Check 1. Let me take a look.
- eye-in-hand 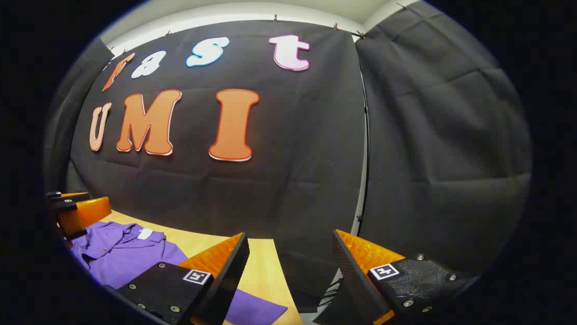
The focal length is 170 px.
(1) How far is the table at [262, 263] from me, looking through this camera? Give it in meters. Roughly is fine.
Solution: about 0.46 metres
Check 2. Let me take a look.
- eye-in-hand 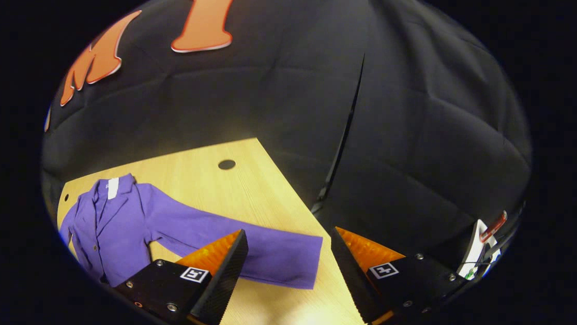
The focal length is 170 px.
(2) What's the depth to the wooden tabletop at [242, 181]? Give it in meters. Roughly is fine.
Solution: about 0.44 metres
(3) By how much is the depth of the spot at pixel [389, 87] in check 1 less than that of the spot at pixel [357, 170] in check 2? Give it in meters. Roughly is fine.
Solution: 0.20 metres
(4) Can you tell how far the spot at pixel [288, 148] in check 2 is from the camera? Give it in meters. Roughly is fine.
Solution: about 0.71 metres
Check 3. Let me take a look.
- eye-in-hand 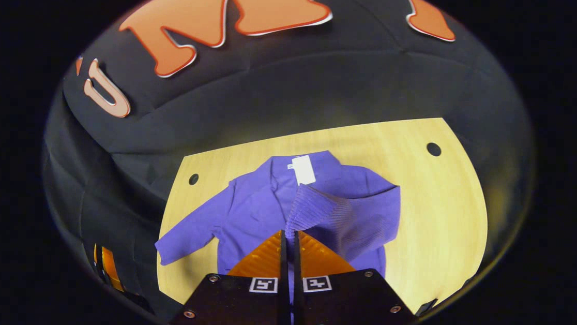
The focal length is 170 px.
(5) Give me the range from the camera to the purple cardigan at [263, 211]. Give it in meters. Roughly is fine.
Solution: about 0.42 metres
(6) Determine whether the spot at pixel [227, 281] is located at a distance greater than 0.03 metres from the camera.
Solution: yes
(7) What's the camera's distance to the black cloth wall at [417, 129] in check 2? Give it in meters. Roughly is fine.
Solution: about 0.46 metres
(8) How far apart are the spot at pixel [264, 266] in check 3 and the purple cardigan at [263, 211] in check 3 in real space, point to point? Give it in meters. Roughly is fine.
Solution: about 0.35 metres
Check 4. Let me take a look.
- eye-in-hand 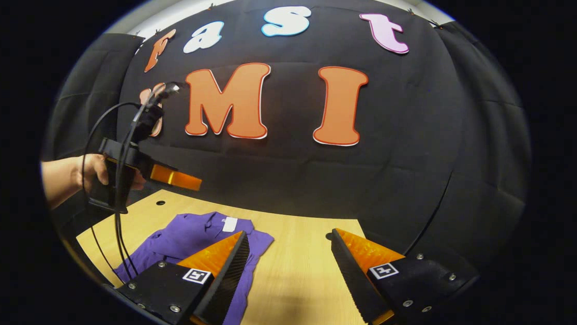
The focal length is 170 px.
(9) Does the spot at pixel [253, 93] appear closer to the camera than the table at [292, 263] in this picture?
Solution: no
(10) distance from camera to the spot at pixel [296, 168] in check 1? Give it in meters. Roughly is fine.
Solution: about 0.66 metres
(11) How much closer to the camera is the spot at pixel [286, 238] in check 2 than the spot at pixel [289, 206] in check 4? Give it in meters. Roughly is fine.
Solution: 0.43 metres
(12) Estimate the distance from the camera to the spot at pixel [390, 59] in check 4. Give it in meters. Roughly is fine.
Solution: about 0.40 metres
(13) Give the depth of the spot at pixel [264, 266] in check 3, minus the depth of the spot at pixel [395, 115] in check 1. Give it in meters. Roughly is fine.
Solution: -0.45 metres
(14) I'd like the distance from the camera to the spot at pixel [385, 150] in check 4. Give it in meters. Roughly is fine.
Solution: about 0.55 metres
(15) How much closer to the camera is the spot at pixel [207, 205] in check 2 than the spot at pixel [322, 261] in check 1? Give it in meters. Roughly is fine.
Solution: 0.32 metres
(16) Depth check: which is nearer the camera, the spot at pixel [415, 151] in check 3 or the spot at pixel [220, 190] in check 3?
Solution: the spot at pixel [415, 151] in check 3
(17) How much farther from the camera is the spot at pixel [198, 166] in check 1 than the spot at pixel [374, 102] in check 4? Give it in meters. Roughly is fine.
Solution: 0.09 metres
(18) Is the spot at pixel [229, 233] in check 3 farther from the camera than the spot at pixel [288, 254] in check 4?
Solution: no
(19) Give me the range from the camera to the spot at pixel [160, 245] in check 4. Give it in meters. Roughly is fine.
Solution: about 0.38 metres
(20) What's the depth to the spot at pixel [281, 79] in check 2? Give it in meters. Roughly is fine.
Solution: about 0.47 metres
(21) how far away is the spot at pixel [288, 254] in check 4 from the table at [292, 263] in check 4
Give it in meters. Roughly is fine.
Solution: about 0.05 metres
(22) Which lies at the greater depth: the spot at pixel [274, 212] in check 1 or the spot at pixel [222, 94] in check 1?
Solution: the spot at pixel [274, 212] in check 1
